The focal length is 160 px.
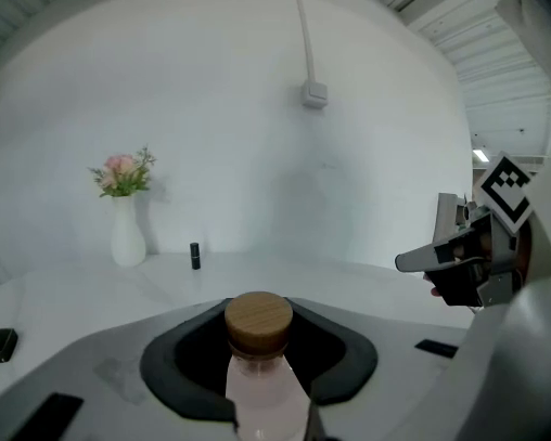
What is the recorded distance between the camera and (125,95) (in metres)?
0.33

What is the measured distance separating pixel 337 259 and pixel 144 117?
2.889 feet

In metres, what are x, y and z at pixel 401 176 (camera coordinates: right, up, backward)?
(0.621, 0.212, -0.701)

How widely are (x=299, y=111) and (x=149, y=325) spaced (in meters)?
0.70

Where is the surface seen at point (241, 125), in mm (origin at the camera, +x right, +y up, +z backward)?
(-103, 308, -473)

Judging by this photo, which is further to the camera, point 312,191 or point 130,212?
point 312,191

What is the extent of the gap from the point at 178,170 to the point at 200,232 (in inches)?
8.33

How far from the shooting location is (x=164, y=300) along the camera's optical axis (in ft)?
0.83

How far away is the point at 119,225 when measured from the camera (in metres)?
0.31

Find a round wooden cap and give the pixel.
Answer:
(258, 318)

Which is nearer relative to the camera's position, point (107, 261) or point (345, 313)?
point (345, 313)

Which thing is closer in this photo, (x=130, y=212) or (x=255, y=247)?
(x=130, y=212)

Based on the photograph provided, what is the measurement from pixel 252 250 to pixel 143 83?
0.70 meters

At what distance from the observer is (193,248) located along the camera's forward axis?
1.256 feet

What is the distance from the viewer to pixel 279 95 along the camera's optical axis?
48.7 centimetres

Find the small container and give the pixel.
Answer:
[267,403]

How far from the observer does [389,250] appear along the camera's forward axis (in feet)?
2.47

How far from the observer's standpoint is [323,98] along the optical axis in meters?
0.49

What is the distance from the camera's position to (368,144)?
2.025ft
